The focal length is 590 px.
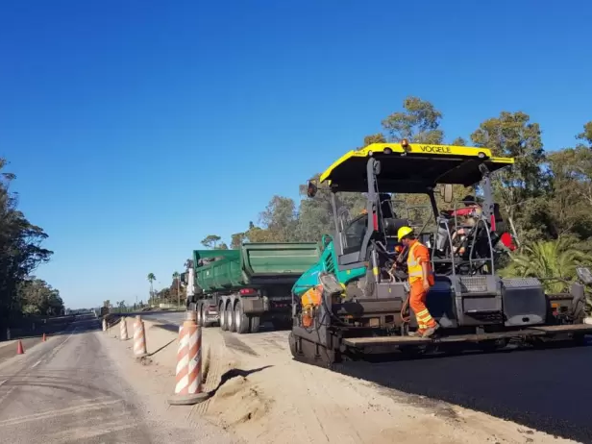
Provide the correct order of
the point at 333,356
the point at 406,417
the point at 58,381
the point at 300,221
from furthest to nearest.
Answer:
the point at 300,221, the point at 58,381, the point at 333,356, the point at 406,417

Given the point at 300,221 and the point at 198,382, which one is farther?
the point at 300,221

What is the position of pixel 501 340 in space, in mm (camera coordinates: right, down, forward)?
(2871, 1660, 8245)

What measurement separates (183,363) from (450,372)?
12.3 feet

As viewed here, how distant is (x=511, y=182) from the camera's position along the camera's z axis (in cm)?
3167

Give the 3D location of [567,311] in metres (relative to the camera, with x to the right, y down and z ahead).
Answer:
(3.98, 1.32, 8.63)

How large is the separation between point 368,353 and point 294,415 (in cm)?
181

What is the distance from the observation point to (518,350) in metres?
8.45

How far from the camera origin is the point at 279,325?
68.8 ft

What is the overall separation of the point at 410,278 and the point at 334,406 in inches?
80.9

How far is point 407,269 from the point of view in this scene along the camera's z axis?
7.94 meters

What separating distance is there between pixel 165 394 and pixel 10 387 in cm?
402

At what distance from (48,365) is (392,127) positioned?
26.7m

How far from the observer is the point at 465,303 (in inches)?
309

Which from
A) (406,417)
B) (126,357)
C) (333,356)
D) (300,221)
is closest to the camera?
(406,417)

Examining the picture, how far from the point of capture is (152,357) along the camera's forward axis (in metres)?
16.1

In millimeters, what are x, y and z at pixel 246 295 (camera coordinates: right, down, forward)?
(-1584, 2359, 19001)

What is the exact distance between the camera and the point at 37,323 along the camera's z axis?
70497mm

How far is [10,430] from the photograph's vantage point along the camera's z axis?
738 cm

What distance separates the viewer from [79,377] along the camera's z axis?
12632mm

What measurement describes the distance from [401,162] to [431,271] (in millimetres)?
1950

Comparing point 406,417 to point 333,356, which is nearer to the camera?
point 406,417

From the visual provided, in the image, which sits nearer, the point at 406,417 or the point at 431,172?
the point at 406,417
